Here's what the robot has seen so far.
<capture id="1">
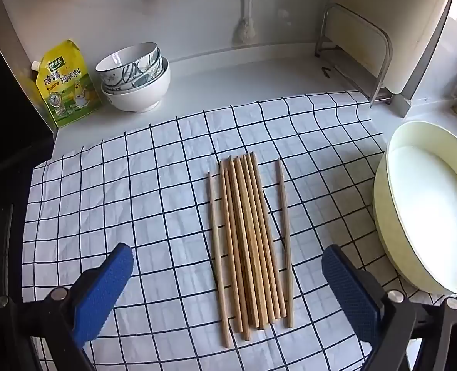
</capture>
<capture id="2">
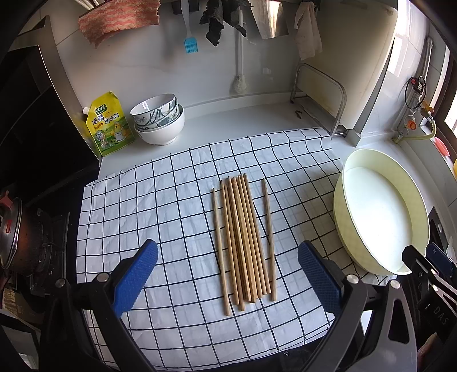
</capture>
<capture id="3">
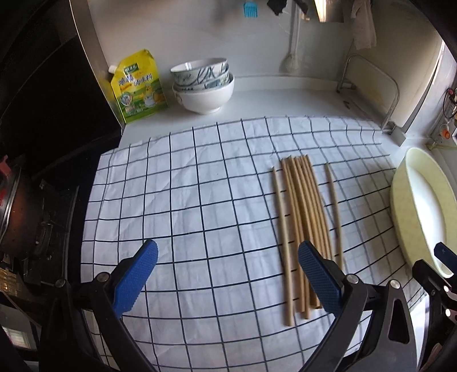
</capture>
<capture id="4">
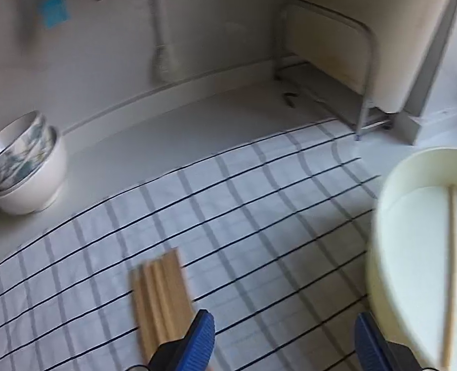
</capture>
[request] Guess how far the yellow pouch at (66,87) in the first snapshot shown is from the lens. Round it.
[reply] 38 centimetres
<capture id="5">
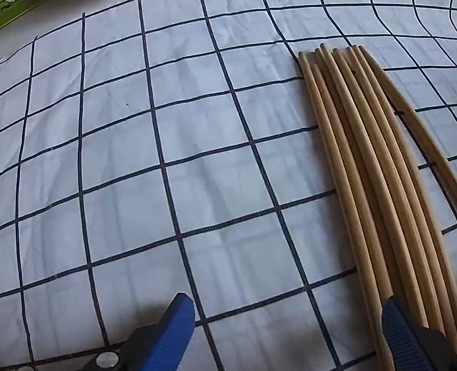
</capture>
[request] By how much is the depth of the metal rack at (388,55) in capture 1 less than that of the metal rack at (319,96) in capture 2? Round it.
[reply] 10 centimetres
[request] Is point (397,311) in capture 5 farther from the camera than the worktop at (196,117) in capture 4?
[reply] No
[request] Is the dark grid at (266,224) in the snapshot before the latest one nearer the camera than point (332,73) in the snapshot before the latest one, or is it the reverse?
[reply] The dark grid at (266,224) in the snapshot before the latest one
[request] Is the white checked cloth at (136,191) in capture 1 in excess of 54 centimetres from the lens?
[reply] No
